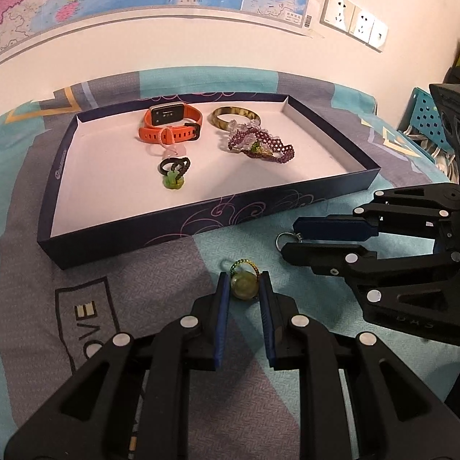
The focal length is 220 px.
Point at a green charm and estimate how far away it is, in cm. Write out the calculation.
Position in the image: (243, 282)
Edge pixels: (244, 270), (244, 300)
Apparent size = 300 - 270 = 30 px
Actual size ≈ 1.7 cm
Distance from the camera = focal length · actual size / apparent size = 220 · 1.7 / 30 = 12.5 cm
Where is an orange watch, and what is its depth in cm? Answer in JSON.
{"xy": [154, 133], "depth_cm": 19.5}
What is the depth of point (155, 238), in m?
0.131
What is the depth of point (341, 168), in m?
0.239
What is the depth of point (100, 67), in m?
0.226
